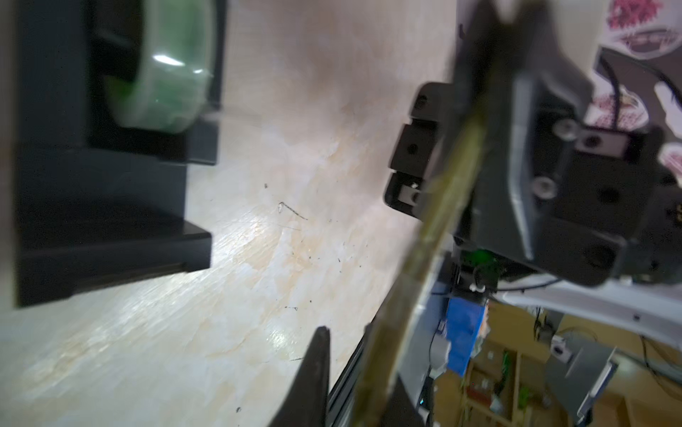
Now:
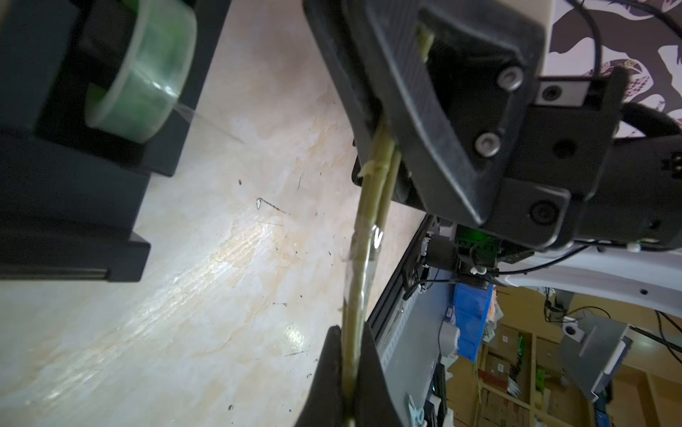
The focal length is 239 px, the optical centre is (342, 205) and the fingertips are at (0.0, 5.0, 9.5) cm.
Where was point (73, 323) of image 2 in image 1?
[104, 316]
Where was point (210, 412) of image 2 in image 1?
[220, 413]
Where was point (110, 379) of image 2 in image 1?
[133, 375]
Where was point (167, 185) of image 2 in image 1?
[202, 184]
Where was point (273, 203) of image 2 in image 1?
[293, 208]
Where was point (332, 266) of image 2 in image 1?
[340, 273]
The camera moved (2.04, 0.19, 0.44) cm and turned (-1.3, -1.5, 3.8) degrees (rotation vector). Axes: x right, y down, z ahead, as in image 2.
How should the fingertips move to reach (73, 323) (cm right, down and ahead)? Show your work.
Match in image 1: (104, 316)
Lens distortion: small
With the camera's turn undone = (104, 316) rotated by (1.3, 1.5, -3.8) degrees = (126, 322)
Parallax in x = 126 - 73 = 53 px
Pixels from centre = 126 - 342 = -216 px
Depth = (focal length · move right - pixels from centre · move ahead) / parallax = (239 · 2.04 - (-216) · 0.44) / 53 = (487.56 - (-95.04)) / 53 = 582.6 / 53 = 11.0 cm
Right of the camera ≈ -12.5 cm
Down from the camera ≈ 5.1 cm
Offset = (right, down, depth) - fingertips = (-12.5, 5.1, 11.0) - (0.0, 5.0, 9.5) = (-12.5, 0.1, 1.5) cm
If I closed now, would that point be between the fingertips? no
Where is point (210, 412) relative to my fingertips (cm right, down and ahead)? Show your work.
Match in image 1: (220, 413)
Lens distortion: small
With the camera's turn undone = (220, 413) rotated by (1.3, 1.5, -3.8) degrees = (243, 408)
Parallax in x = 243 - 210 = 33 px
Pixels from centre = 243 - 342 = -99 px
Depth = (focal length · move right - pixels from centre · move ahead) / parallax = (239 · 2.04 - (-99) · 0.44) / 33 = (487.56 - (-43.56)) / 33 = 531.12 / 33 = 16.1 cm
Right of the camera ≈ -8.9 cm
Down from the camera ≈ 13.1 cm
Offset = (right, down, depth) - fingertips = (-8.9, 13.1, 16.1) - (0.0, 5.0, 9.5) = (-8.9, 8.1, 6.6) cm
If I closed now, would that point be between the fingertips? no
